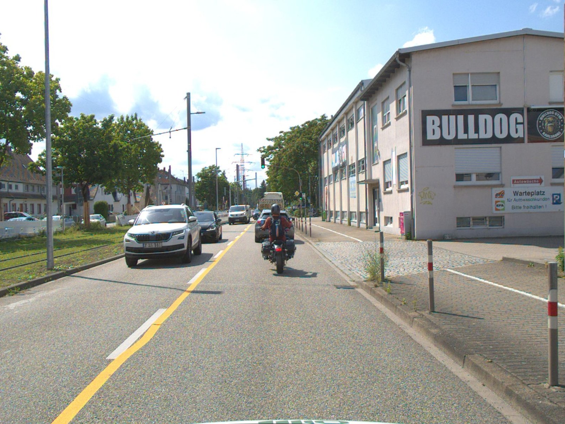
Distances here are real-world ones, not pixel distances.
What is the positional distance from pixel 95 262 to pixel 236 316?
10894 mm

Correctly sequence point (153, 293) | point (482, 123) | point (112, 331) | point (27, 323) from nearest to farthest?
point (112, 331)
point (27, 323)
point (153, 293)
point (482, 123)

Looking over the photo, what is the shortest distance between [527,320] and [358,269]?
7492mm

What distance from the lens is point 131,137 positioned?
63.0m

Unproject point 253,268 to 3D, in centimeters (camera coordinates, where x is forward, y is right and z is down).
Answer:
(1489, -75, 141)

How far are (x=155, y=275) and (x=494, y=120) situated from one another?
53.1ft

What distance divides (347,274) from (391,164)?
586 inches

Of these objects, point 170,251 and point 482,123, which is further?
point 482,123

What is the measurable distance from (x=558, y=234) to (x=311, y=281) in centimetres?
1569

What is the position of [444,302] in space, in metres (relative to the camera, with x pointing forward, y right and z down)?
(8.81, 2.49, 1.32)

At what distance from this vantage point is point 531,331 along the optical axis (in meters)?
6.60

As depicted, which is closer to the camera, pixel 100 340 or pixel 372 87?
pixel 100 340

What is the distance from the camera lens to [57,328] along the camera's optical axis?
25.1ft

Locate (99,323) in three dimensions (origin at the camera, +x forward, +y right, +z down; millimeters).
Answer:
(7840, -2536, 1470)

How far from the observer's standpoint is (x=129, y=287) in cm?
1173

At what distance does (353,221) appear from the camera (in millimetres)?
40666

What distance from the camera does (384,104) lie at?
97.8 ft

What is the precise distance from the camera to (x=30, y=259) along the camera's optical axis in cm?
2016

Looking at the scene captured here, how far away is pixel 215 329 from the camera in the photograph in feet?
24.1

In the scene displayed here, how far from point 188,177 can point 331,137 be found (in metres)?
14.1

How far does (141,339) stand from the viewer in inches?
265

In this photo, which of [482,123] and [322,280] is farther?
[482,123]

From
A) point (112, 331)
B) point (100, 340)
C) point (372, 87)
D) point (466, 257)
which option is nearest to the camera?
point (100, 340)
